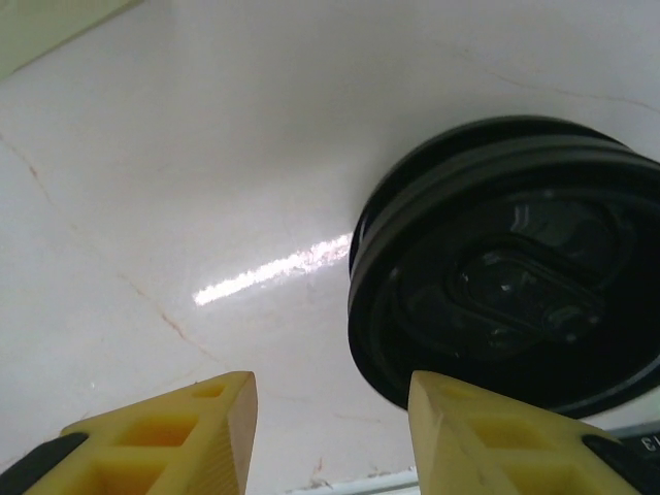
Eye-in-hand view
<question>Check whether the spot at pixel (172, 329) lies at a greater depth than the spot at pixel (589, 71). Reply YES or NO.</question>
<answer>YES</answer>
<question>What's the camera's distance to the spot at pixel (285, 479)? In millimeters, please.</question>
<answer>~209 millimeters</answer>
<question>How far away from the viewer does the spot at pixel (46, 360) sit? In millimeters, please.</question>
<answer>~183 millimeters</answer>
